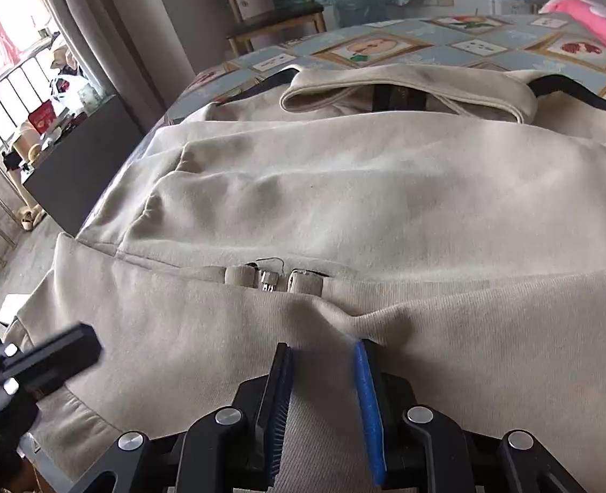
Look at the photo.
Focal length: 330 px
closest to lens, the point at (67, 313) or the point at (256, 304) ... the point at (256, 304)
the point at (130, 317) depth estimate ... 14cm
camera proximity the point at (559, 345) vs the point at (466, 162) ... the point at (559, 345)
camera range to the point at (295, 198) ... 16cm
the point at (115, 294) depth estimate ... 15cm
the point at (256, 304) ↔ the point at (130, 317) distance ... 7cm
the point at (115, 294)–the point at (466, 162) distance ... 20cm
